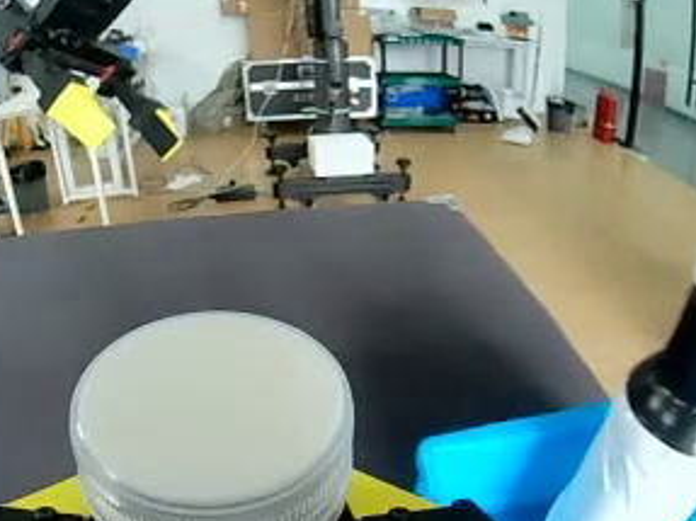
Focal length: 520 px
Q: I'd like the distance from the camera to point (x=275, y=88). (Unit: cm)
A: Somewhere near 337.5 cm.
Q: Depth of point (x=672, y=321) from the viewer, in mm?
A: 1800 mm.
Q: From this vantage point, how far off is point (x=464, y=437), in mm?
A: About 240 mm.
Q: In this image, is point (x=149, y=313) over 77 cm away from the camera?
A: No.
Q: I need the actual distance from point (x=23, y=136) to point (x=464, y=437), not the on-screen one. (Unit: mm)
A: About 4392 mm apart.
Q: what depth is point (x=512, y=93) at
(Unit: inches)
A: Point (x=512, y=93) sits about 170.0 in away.
